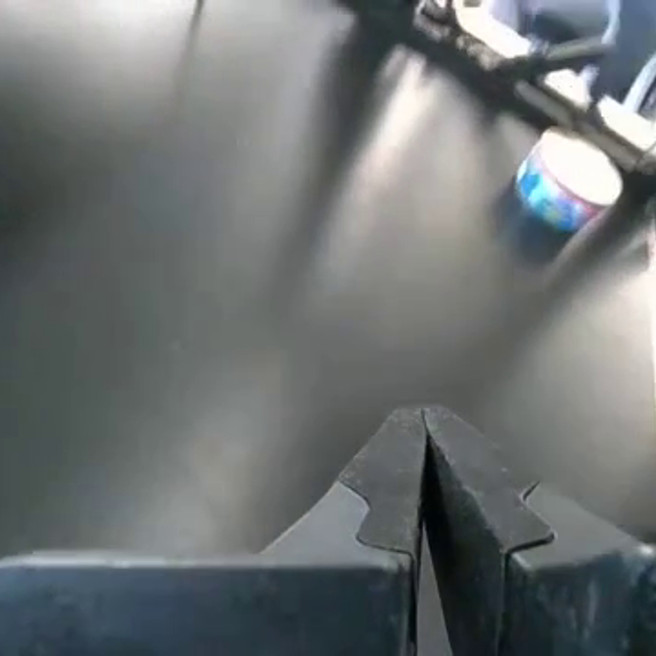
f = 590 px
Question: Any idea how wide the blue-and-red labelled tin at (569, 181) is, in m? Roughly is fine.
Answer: 0.08 metres.

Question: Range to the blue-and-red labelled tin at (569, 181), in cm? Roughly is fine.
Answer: 50 centimetres.

